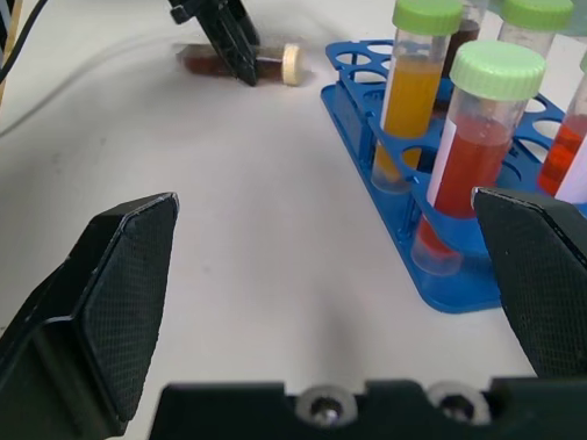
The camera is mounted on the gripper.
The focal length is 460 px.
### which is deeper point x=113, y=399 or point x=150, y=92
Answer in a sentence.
Of the two, point x=113, y=399 and point x=150, y=92, the farther is point x=150, y=92.

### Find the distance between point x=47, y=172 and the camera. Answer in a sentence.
The z-distance from the camera to point x=47, y=172 is 30.5 centimetres.

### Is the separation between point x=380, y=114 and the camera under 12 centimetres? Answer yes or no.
No

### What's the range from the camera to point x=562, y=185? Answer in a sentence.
The picture puts point x=562, y=185 at a depth of 22.1 centimetres.

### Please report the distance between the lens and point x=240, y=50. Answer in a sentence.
In this image, the depth of point x=240, y=50 is roughly 38.4 centimetres.

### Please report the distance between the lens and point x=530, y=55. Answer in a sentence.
Point x=530, y=55 lies at roughly 17.2 centimetres from the camera.

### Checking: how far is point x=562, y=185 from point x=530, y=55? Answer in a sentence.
In the real scene, point x=562, y=185 and point x=530, y=55 are separated by 7.7 centimetres, point to point.

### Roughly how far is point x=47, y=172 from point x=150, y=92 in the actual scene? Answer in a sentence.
In the real scene, point x=47, y=172 and point x=150, y=92 are separated by 12.2 centimetres, point to point.

